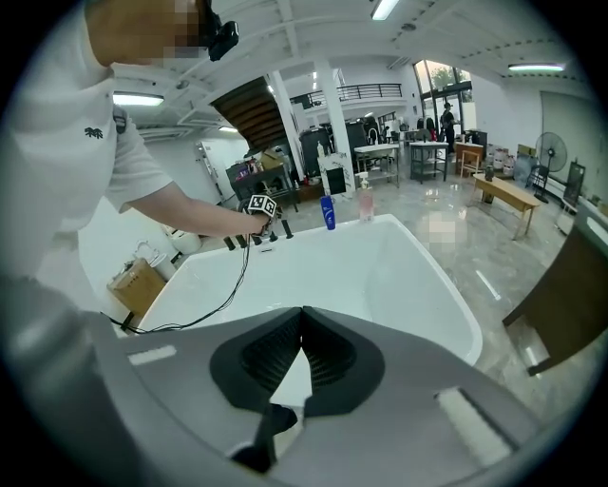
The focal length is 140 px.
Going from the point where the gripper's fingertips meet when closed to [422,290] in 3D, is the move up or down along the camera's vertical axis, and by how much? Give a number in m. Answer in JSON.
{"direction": "down", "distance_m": 0.135}

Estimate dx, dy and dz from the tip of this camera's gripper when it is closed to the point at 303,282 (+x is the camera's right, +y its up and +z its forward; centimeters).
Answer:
(0.3, -21.8, 77.1)

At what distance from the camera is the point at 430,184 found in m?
2.259

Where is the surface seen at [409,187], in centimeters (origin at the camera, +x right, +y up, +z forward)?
(204.2, 98.2, 232.7)

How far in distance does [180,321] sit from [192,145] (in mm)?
4738

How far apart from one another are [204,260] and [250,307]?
488 mm

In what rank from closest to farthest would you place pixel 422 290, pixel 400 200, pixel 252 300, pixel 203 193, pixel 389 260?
pixel 422 290
pixel 389 260
pixel 252 300
pixel 400 200
pixel 203 193

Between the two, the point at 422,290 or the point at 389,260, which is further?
the point at 389,260

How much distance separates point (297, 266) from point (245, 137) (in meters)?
4.556

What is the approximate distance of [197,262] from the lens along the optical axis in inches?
36.33

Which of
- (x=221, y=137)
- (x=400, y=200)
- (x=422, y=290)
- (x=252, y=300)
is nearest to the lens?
(x=422, y=290)

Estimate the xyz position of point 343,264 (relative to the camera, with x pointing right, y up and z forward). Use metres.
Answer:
(0.222, -0.148, 0.791)

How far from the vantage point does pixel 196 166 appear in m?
3.304

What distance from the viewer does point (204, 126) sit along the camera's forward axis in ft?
9.295

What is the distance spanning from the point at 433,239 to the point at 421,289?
4.191 feet

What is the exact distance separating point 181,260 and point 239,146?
17.936ft

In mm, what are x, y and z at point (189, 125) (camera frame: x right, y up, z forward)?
(-2721, 2699, 2319)

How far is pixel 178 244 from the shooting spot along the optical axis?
2392mm

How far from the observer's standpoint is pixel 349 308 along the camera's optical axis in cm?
81.4

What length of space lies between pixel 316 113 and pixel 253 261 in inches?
343.61

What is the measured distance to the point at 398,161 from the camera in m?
2.180

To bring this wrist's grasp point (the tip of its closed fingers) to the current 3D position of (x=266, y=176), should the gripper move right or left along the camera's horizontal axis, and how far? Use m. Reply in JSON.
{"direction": "left", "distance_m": 0.632}

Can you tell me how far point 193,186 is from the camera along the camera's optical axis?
3.204 m

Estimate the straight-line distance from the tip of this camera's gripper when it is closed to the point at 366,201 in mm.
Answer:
682

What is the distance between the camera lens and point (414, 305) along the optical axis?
442mm

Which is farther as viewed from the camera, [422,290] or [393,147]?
[393,147]

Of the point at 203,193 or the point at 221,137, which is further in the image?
the point at 221,137
